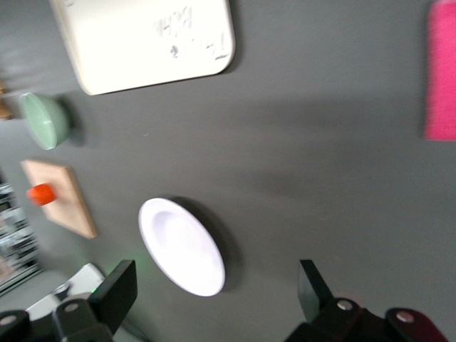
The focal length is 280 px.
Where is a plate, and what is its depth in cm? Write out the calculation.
Location: (181, 246)
Endpoints: (148, 200), (215, 294)
Apparent size = √((215 − 148)² + (294 − 200)²) = 115 px
Physical size ≈ 21.6 cm
Depth = focal length × physical size ÷ apparent size = 280 × 21.6 ÷ 115 = 52.6 cm
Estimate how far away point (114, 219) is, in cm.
74.1
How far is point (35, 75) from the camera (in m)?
0.683
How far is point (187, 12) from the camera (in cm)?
34.9
